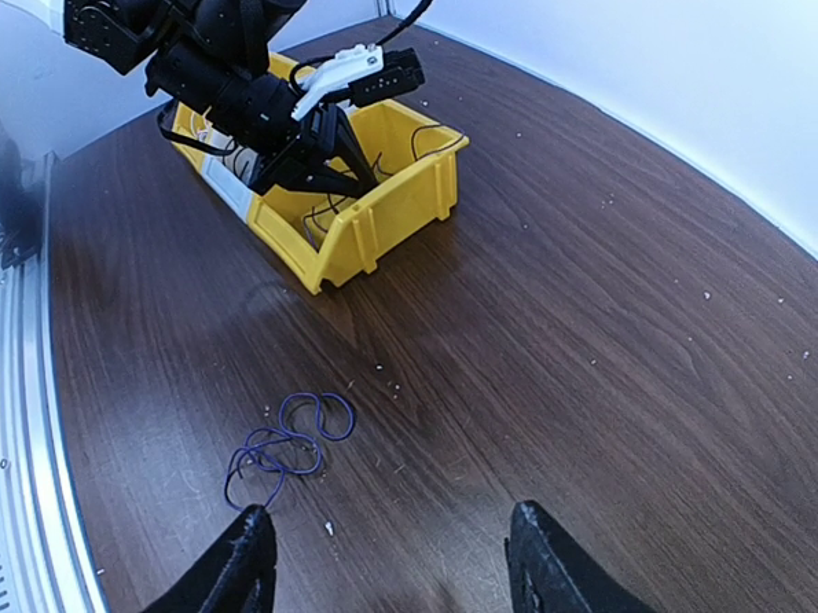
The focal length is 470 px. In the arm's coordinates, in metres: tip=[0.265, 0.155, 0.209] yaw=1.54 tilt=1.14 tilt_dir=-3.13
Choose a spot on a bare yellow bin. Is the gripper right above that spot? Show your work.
Bare yellow bin: pixel (327, 238)
Where the gripper would land: (423, 586)
Gap right in the image: about -0.057 m
Gap up in the image: about 0.234 m
Image right, in the arm's axes = (cos(yaw), sin(yaw)) = (cos(1.54), sin(1.54)) = (0.031, 1.000)
Image up, in the arm's axes = (-sin(yaw), cos(yaw)) = (-1.000, 0.031)
Move = gap right * image right + gap up * image up = -0.057 * (0.031, 1.000) + 0.234 * (-1.000, 0.031) = (-0.236, -0.050) m
Goal = tip + move = (0.265, 0.155) + (-0.236, -0.050) = (0.029, 0.105) m
Length of the move = sqrt((-0.236)^2 + (-0.050)^2) = 0.241 m
Lined up (within 0.02 m)? 0.241 >= 0.02, so no
